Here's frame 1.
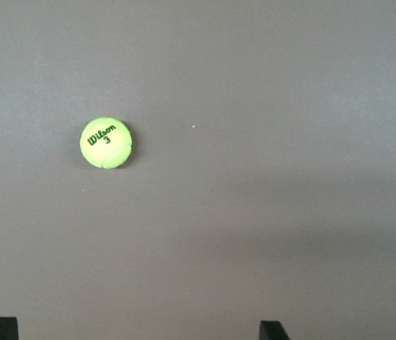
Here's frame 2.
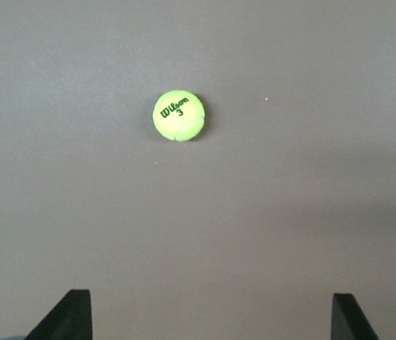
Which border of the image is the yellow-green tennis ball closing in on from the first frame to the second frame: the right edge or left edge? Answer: Right edge
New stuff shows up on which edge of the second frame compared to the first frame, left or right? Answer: Left
